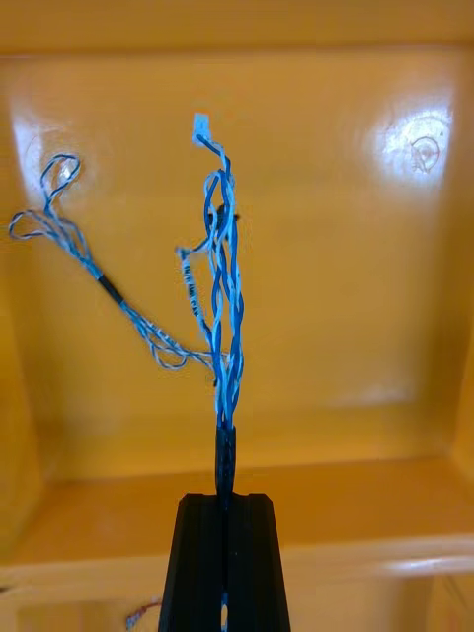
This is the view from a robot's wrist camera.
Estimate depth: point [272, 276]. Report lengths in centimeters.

24.3

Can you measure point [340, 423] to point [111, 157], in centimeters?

22.8

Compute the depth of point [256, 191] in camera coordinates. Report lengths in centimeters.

22.8

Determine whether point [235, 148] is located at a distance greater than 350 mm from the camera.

no

